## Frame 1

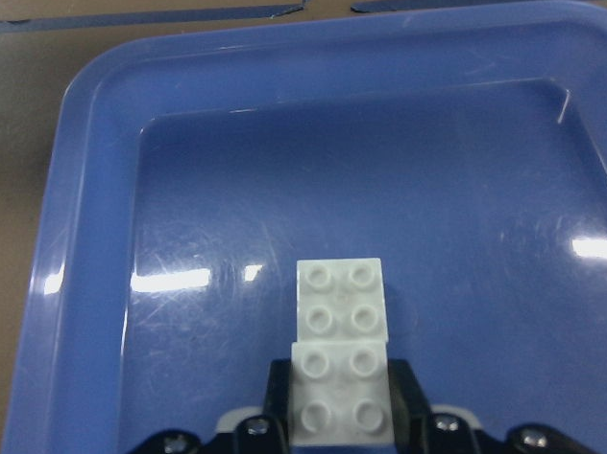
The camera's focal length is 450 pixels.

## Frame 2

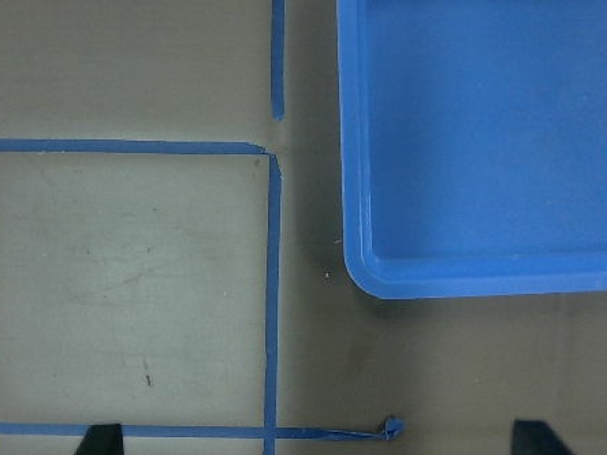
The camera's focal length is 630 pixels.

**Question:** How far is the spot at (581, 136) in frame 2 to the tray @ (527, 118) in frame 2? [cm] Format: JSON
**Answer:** {"estimate_cm": 4.6}

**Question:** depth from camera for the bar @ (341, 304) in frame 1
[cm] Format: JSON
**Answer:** {"estimate_cm": 16.0}

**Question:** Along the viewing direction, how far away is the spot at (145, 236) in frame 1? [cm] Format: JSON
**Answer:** {"estimate_cm": 20.1}

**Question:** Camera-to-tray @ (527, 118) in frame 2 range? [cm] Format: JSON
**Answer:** {"estimate_cm": 50.8}

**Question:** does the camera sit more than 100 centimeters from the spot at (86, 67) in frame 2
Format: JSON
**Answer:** {"estimate": false}

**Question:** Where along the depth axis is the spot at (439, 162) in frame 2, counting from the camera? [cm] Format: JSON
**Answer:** {"estimate_cm": 51.1}

